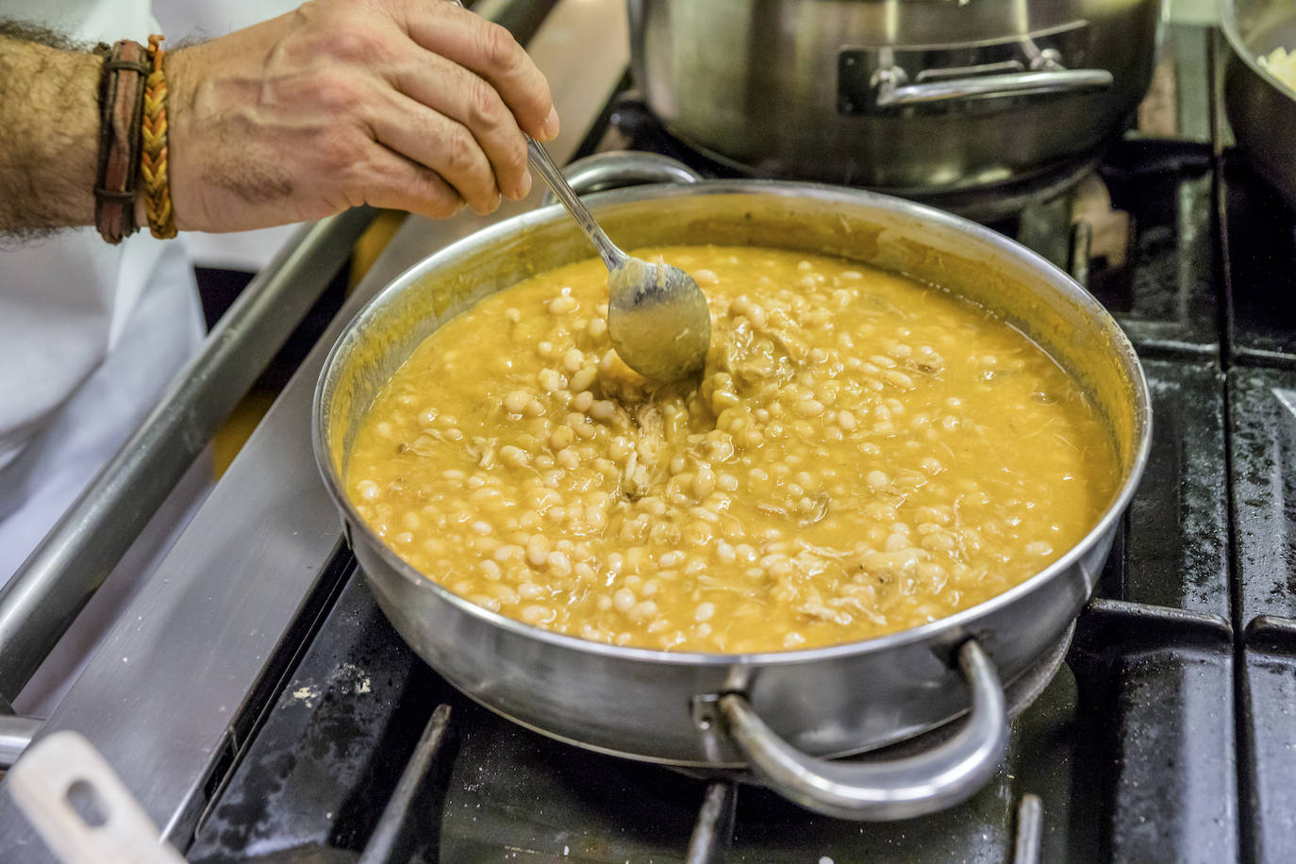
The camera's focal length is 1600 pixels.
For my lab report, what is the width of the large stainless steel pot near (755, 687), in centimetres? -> 28 centimetres
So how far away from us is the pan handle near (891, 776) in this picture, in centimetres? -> 50 centimetres
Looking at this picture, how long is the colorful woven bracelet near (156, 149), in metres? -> 0.08 metres
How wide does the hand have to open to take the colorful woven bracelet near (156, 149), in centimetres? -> 1 centimetre
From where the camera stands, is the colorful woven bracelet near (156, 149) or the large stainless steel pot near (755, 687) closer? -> The large stainless steel pot
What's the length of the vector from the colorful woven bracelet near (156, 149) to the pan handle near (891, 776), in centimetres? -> 39 centimetres
